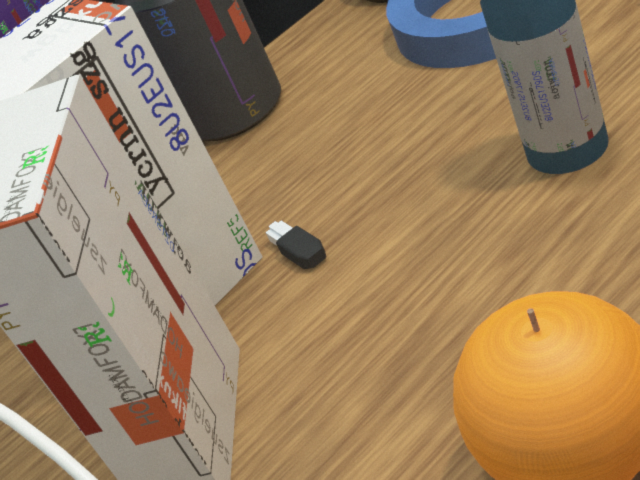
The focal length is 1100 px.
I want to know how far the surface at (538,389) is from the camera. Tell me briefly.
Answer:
15.5 inches, roughly.
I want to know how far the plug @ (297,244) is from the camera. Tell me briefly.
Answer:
23.8 inches, roughly.
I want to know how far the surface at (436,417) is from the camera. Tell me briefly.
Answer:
19.4 inches, roughly.
